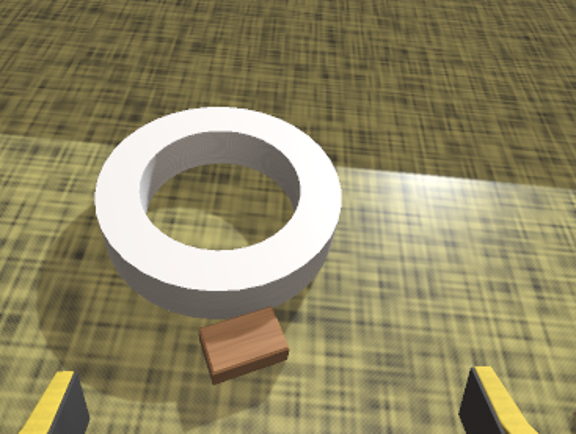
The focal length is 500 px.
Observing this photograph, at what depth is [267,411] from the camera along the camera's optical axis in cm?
19.6

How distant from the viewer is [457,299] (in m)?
0.24

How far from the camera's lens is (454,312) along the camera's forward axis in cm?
23.2

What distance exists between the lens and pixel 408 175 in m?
0.28

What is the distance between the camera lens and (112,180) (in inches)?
9.05

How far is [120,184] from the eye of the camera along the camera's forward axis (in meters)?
0.23

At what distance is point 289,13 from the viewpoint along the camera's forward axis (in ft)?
1.27

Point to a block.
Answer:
(242, 345)

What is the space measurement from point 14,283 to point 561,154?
0.31 m

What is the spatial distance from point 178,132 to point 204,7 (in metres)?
0.17

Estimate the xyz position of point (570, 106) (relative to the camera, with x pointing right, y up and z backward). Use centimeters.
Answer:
(19.2, 7.6, -34.3)

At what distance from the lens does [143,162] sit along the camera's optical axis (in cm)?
23.9

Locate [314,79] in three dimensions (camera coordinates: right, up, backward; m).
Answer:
(0.018, 0.093, -0.335)
